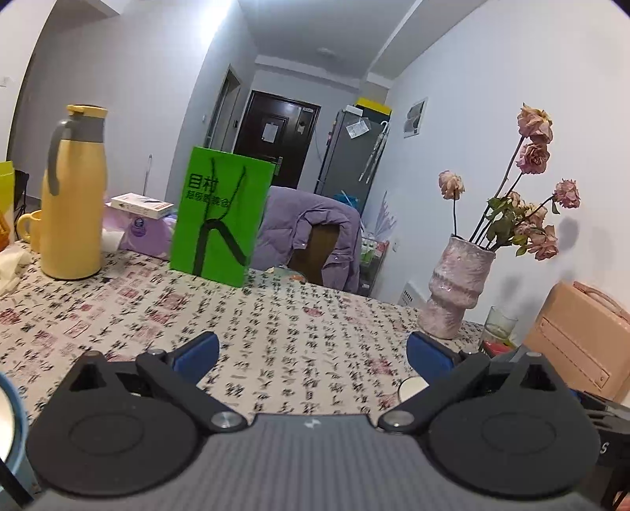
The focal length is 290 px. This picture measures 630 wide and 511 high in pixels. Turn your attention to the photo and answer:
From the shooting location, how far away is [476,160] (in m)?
1.258

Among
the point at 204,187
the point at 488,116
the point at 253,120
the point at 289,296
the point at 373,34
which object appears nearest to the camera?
the point at 204,187

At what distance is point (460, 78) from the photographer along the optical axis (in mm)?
1494

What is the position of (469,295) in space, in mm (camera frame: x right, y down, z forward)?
(373, 80, 631)

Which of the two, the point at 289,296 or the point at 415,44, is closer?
the point at 289,296

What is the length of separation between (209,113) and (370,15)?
2.148m

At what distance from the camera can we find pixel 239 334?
47.1cm

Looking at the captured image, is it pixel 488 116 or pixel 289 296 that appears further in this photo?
pixel 488 116

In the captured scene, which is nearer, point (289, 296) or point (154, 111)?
point (289, 296)

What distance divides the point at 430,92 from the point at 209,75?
223.5 cm

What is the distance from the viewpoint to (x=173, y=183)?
2739 millimetres

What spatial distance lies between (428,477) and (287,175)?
5.074m

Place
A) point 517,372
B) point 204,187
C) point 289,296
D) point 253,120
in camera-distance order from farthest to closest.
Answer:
point 253,120
point 289,296
point 204,187
point 517,372

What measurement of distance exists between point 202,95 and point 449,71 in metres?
2.422

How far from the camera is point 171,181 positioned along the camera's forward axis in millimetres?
2669

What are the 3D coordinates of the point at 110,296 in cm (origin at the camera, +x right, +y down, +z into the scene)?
(-36.0, 6.1, 42.9)

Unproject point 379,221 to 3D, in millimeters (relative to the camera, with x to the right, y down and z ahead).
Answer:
(595, -360, 2599)

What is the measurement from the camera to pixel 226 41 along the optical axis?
8.375 feet

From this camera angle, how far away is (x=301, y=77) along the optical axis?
4291 mm

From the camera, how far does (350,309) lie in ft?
2.312

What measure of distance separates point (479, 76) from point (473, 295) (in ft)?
4.700

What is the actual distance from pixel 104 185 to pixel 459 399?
60.4 centimetres

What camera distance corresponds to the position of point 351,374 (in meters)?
0.452
